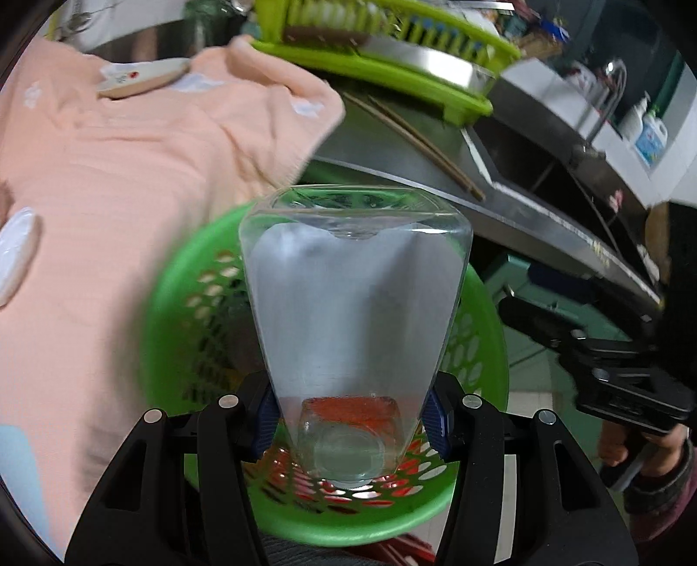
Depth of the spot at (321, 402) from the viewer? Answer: approximately 8.3cm
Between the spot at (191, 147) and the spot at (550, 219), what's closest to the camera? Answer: the spot at (191, 147)
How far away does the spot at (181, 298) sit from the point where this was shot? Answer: approximately 16.4cm
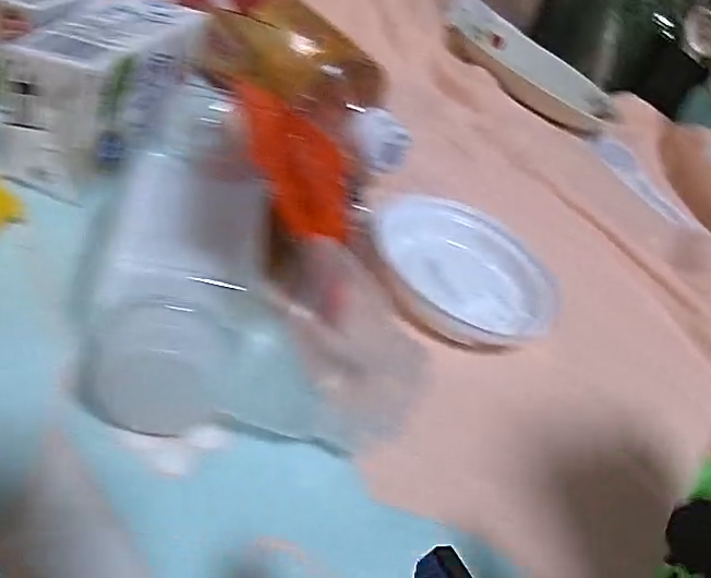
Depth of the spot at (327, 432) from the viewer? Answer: approximately 22.8cm
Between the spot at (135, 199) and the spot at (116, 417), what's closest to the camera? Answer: the spot at (116, 417)
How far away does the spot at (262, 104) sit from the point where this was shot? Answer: approximately 24.1cm
